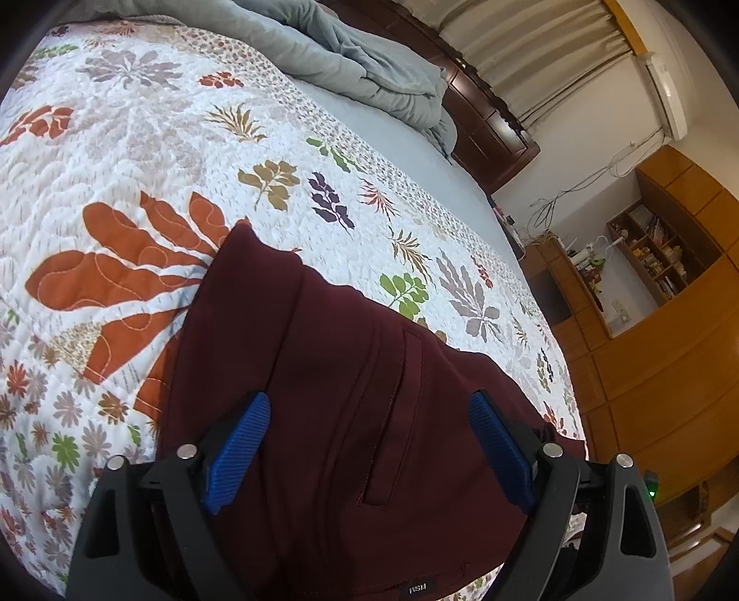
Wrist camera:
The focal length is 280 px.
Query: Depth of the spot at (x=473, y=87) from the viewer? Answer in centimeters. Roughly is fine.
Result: ~115 centimeters
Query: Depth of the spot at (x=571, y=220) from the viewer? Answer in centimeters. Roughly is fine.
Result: ~183 centimeters
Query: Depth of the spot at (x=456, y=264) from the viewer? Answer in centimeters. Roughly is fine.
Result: ~43 centimeters
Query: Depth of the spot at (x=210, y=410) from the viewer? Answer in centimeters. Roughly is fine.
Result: ~10 centimeters
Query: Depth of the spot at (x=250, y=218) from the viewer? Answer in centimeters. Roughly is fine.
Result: ~18 centimeters
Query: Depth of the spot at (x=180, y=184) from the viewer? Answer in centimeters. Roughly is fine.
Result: ~14 centimeters
